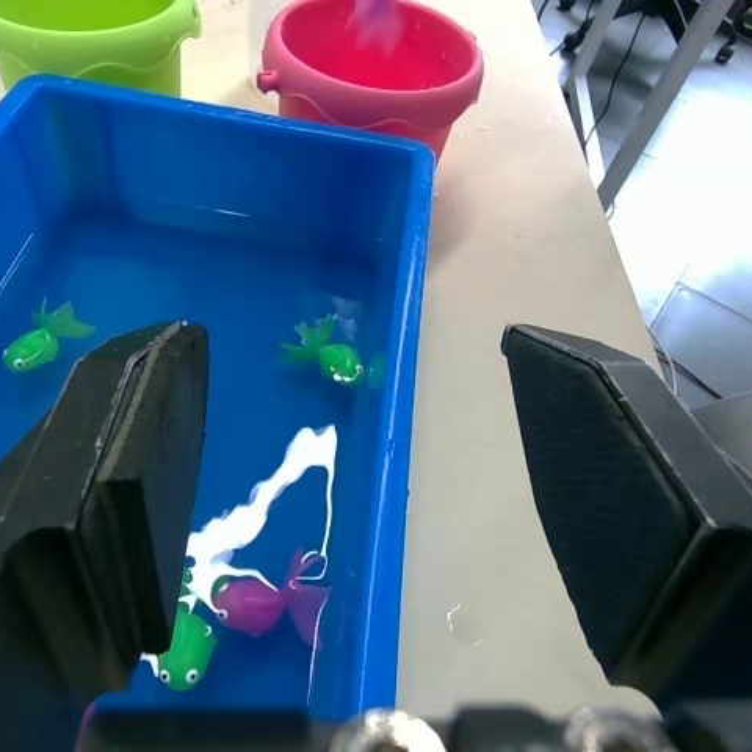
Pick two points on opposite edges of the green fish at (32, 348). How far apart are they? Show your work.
Physical size: about 3.8 cm
Opposite edges: (10, 369), (73, 310)
Apparent size = sqrt((73 - 10)^2 + (369 - 310)^2) = 86 px
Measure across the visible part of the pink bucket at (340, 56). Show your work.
Physical size: about 11.0 cm
Opposite edges: (266, 36), (476, 93)
Apparent size = sqrt((476 - 266)^2 + (93 - 36)^2) = 218 px
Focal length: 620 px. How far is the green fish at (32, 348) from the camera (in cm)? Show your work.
Depth = focal length * physical size / apparent size = 620 * 3.8 / 86 = 27.4 cm
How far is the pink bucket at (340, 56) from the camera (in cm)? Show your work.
Depth = focal length * physical size / apparent size = 620 * 11.0 / 218 = 31.3 cm
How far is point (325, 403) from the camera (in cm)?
25.7
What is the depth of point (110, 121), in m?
0.279
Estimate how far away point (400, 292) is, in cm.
22.6
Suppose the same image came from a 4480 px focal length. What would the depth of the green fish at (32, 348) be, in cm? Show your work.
Depth = focal length * physical size / apparent size = 4480 * 3.8 / 86 = 198.0 cm
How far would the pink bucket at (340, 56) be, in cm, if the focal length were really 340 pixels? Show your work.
Depth = focal length * physical size / apparent size = 340 * 11.0 / 218 = 17.2 cm
